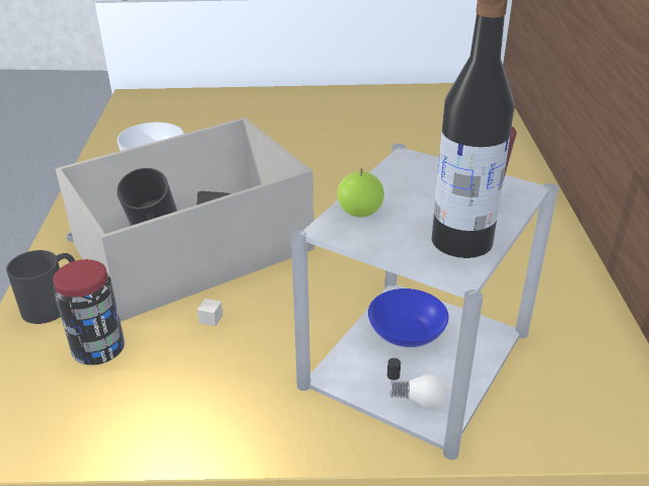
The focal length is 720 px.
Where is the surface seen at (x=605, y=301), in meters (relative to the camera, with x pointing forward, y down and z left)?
(1.232, 0.099, -0.478)

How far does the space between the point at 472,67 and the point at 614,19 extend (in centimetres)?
63.4

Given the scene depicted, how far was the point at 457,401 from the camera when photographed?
900 mm

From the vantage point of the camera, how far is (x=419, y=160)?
3.522ft

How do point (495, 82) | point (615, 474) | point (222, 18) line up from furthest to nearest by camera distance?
point (222, 18) > point (615, 474) > point (495, 82)

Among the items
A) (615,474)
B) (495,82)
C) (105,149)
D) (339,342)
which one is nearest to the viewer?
(495,82)

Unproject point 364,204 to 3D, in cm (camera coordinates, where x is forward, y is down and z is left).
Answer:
(91.4, -5.0, -5.1)

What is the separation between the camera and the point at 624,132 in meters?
1.222

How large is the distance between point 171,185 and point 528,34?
94.0cm

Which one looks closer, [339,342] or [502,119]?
[502,119]

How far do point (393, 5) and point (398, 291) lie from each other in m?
0.987

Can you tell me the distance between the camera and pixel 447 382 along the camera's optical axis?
1.068 metres

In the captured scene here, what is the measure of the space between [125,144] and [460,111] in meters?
1.054

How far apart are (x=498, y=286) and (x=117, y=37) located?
1.239 m

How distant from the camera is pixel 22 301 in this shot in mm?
1167

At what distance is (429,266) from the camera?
859mm

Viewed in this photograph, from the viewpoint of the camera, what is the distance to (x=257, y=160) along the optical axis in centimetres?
143.9

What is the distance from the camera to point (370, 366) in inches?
43.16

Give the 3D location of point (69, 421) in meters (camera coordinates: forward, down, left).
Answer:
(1.020, 0.255, 0.363)

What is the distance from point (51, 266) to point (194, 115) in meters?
0.742

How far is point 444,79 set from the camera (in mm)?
2000

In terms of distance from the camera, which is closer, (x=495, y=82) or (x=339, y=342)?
(x=495, y=82)
